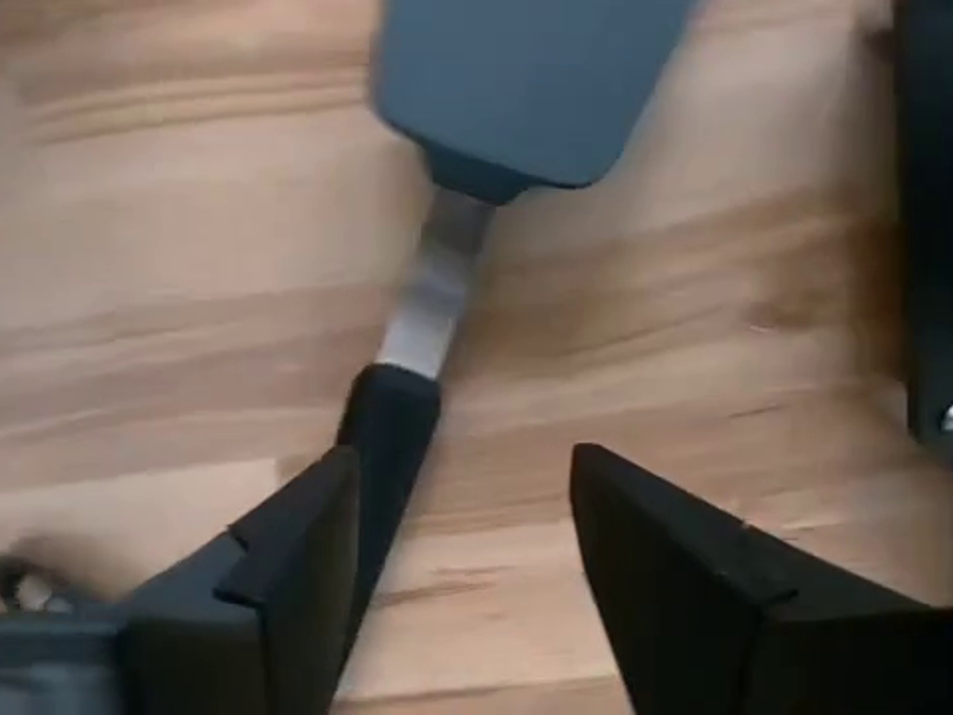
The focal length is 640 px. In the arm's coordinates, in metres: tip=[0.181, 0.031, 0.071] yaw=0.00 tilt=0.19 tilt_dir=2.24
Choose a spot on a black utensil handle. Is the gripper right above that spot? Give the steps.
Black utensil handle: at (394, 398)
Where the gripper would land: (482, 367)
Offset right in the image: about -0.024 m
Offset up in the image: about -0.007 m
Image right, in the arm's axes = (cos(yaw), sin(yaw)) = (cos(0.00), sin(0.00)) = (1.000, 0.000)
Image up, in the arm's axes = (-sin(yaw), cos(yaw)) = (0.000, 1.000)
Move = offset right * image right + offset up * image up = -0.024 * (1.000, 0.000) + (-0.007) * (0.000, 1.000) = (-0.024, -0.007) m
Target = tip + move = (0.181, 0.031) + (-0.024, -0.007) = (0.157, 0.024) m
Distance to move = sqrt((-0.024)^2 + (-0.007)^2) = 0.025 m
Lined up (within 0.02 m)? 0.025 >= 0.02, so no
